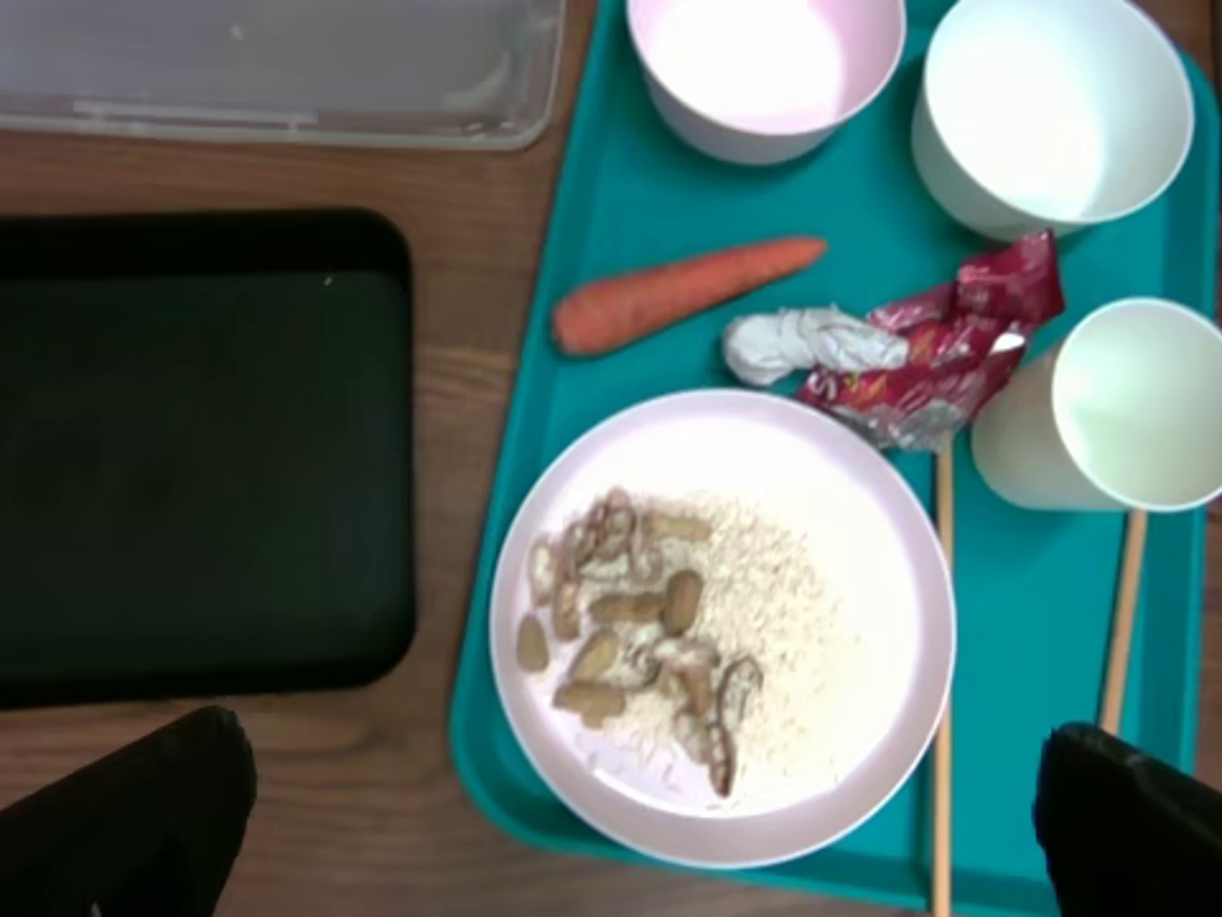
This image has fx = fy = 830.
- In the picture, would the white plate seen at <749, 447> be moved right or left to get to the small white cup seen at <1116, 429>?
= right
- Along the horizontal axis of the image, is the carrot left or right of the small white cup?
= left
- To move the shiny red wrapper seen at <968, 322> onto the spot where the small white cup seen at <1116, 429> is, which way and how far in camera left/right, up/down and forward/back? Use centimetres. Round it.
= right by 6, down by 5 and back by 2
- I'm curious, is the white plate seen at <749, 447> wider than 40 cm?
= no
